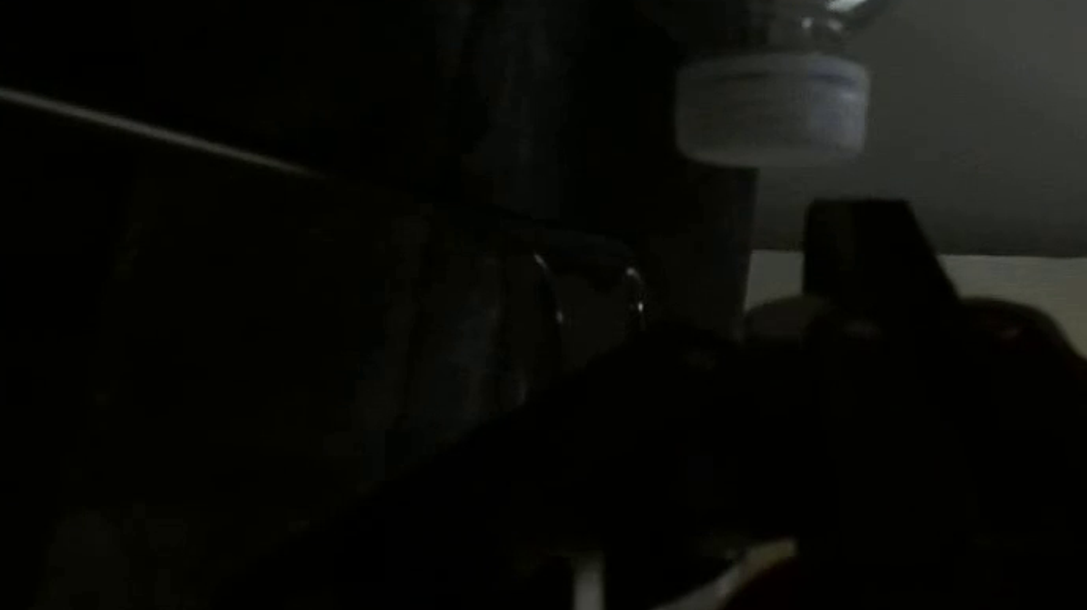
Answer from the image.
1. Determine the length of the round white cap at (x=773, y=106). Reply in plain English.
The object referred to as the round white cap at (x=773, y=106) is roughly 0.026 meters long.
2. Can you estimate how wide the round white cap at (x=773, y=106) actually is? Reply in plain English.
A gripper closing on the round white cap at (x=773, y=106) needs an opening of about 0.015 meters.
